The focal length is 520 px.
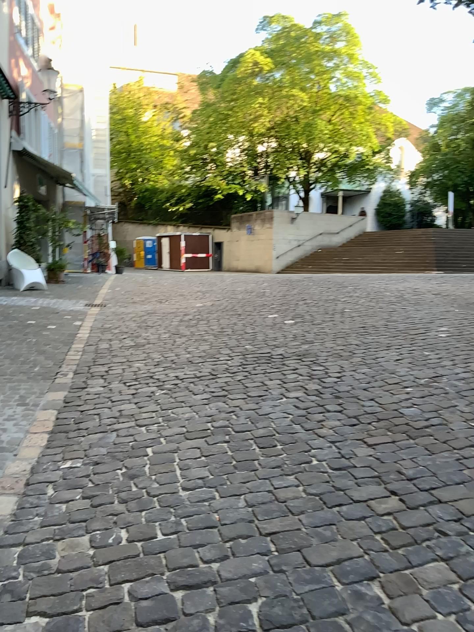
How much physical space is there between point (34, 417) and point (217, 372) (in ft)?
5.53

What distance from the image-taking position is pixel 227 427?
3588mm

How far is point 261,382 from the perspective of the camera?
15.0 feet

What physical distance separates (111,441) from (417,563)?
1.99 meters

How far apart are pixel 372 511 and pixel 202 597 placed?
97cm

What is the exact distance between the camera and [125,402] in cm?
414

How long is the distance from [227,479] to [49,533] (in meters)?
0.93

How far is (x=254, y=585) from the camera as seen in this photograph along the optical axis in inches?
78.0

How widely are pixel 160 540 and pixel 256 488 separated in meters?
0.63

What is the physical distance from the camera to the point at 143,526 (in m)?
2.39

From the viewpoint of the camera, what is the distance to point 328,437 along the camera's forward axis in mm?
3398

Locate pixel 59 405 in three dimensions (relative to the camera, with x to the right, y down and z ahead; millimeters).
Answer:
(-1383, 750, 4102)

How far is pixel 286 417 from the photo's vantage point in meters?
3.76

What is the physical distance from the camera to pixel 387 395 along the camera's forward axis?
4.19 metres

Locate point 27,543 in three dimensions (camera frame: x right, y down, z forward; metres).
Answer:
(-0.91, 1.02, 2.28)

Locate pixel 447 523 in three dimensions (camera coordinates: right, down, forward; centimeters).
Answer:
(96, 97, 238)

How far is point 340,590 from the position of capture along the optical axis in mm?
1951
